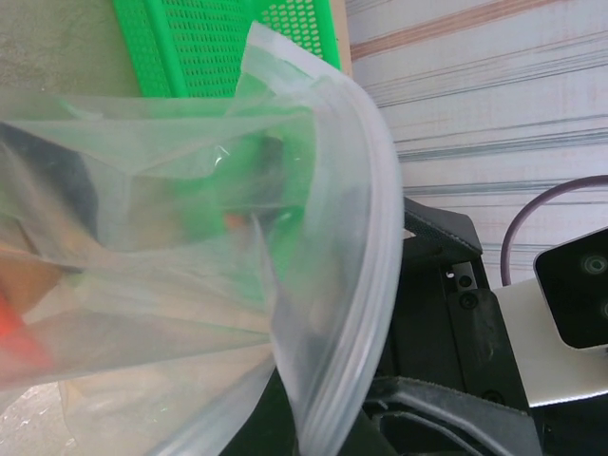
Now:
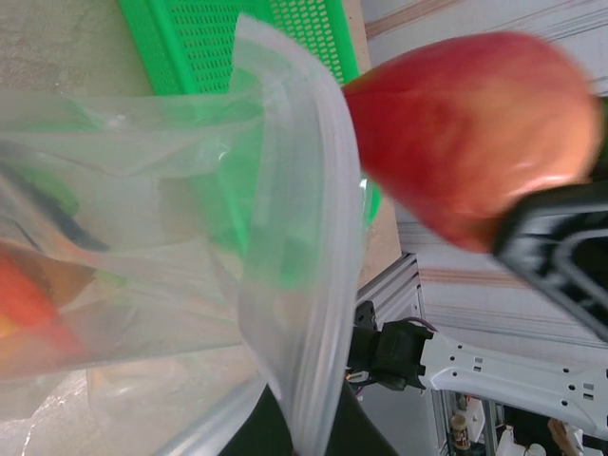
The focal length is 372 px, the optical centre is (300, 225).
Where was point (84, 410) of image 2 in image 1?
[48, 430]
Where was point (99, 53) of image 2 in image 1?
[88, 60]
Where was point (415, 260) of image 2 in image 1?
hidden
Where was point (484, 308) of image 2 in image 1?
hidden
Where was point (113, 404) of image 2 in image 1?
[80, 422]
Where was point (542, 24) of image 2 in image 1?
[514, 64]
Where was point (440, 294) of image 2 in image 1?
hidden
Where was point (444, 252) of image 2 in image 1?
hidden
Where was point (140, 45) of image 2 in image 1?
[132, 55]
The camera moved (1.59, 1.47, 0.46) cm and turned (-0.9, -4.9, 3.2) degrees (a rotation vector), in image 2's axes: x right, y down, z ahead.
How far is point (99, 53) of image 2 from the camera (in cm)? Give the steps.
Match in image 1: (88, 60)
Lens distortion: small
With the camera's turn undone = (88, 60) rotated by (0.9, 4.9, -3.2) degrees = (119, 71)
Parallax in x = 119 - 99 = 20 px
Pixels from centre = 119 - 300 = -181 px
Depth = (focal length * move right - pixels from centre * move ahead) / parallax = (372 * 1.59 - (-181) * 0.46) / 20 = (591.48 - (-83.26)) / 20 = 674.74 / 20 = 33.7 cm
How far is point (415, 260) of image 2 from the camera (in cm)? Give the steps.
Match in image 1: hidden, so can't triangulate
Estimated depth ~ 81.2 cm
